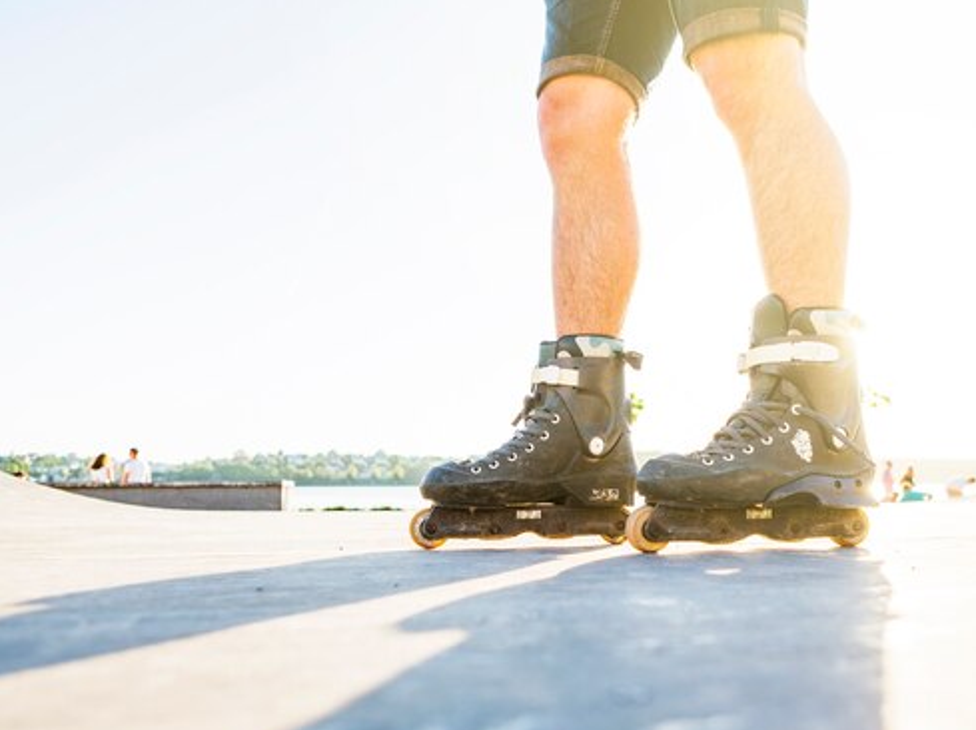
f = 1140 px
Find the distance between the skate boot at pixel (773, 447) and the shorts hem at pixel (741, 26). Give it in m. Roughly is fine. Leave out the unit.
Answer: 0.6
depth of the skate boot at pixel (773, 447)
Give it in m. Roughly is fine. Leave out the unit.
Answer: 1.4
How far off is the shorts hem at pixel (741, 26) from whoever took this picture (m)? Roughly is fine. Leave out the unit.
Answer: 1.5
Does the surface at (803, 348) or the surface at (589, 50) sit farther from the camera?
Answer: surface at (589, 50)
Say the depth of the surface at (599, 92). Give it in m. Roughly is fine. Leave out the unit.
Answer: 1.8
distance camera the surface at (533, 477)
Give it in m. Roughly is fine. Leave out the unit.
Answer: 1.6
How far do you reckon the surface at (589, 50) is from the surface at (803, 348) (m)? Roughly is fine. Leave out the unit.
Answer: 0.6
